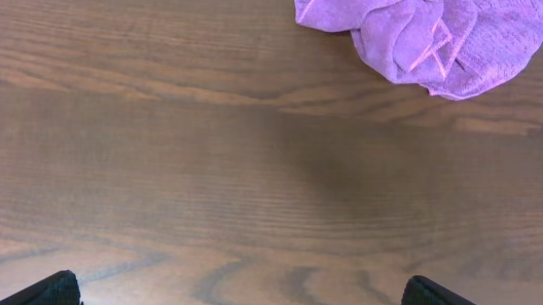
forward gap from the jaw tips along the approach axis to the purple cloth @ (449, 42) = 14.3 in
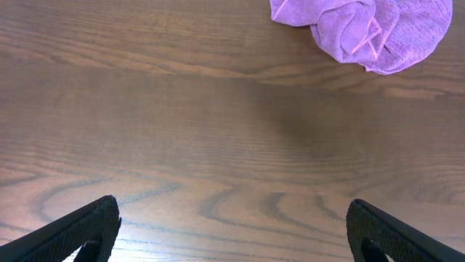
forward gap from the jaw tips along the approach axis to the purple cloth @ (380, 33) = 14.3 in
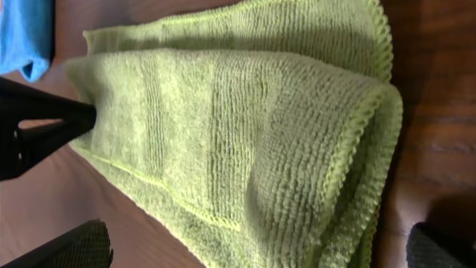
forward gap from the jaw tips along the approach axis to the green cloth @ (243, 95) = 1.6 in
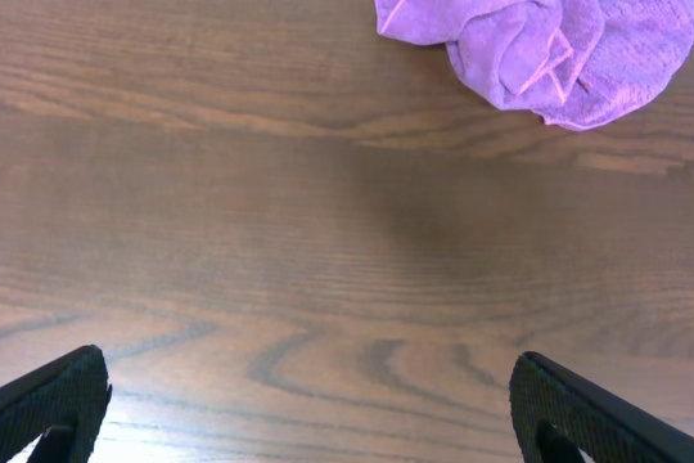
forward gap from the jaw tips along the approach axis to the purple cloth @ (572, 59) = 14.3 in
